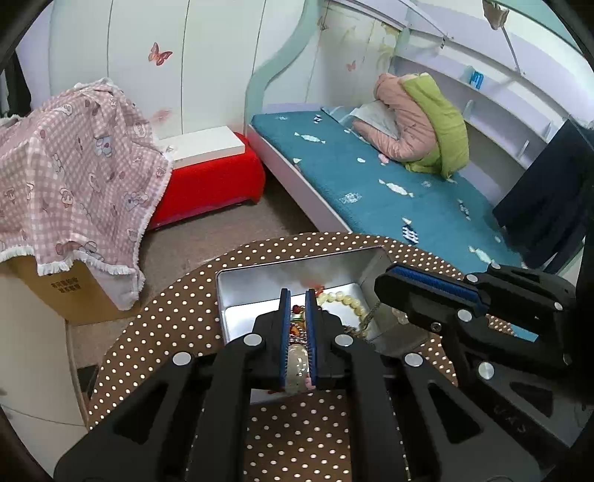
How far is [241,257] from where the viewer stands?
0.242 meters

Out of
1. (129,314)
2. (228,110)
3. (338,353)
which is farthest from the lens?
(228,110)

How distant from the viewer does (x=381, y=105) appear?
3.661ft

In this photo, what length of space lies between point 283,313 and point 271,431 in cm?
12.9

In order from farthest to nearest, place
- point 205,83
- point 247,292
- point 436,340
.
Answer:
point 205,83 → point 436,340 → point 247,292

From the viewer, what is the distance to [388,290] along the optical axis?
10.7cm

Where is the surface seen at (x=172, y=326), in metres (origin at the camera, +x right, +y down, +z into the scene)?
(-0.116, 0.082, 0.179)

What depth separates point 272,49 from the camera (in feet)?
3.098

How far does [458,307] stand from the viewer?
0.079 meters

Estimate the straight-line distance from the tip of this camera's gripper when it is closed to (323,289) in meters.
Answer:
0.101

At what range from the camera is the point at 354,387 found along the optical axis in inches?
2.22

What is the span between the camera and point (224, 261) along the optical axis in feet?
0.771

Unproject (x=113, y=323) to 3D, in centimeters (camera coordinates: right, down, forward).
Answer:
(-78.7, 36.6, 68.9)

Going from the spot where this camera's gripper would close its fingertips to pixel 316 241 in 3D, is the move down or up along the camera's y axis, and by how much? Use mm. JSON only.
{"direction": "up", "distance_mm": 31}

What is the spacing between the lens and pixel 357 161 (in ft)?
3.383

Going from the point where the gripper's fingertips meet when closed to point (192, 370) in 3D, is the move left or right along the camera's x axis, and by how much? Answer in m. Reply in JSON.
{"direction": "left", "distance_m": 0.035}

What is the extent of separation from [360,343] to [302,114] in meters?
1.493

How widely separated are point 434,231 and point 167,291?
89.9cm

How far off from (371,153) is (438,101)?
1.725 ft

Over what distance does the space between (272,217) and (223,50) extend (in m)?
1.004

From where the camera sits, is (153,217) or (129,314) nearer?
(129,314)

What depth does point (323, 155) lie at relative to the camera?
1005mm

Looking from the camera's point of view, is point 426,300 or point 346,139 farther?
point 346,139

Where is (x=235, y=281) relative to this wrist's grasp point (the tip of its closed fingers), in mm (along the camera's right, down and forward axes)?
(-47, -2, 36)

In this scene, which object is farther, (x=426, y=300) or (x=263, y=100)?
(x=263, y=100)

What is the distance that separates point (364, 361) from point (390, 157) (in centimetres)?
125.2

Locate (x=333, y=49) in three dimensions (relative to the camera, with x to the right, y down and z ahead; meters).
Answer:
(0.232, -1.223, 1.077)
